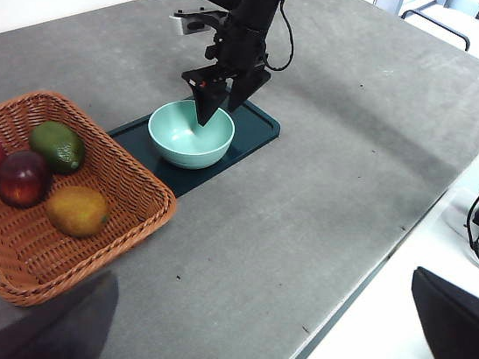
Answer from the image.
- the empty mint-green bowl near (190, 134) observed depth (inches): 24.5
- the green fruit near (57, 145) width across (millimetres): 49
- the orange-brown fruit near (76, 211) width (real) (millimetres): 67
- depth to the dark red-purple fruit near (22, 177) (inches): 18.0
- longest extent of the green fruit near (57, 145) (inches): 2.9
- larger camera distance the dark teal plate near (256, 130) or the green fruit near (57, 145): dark teal plate
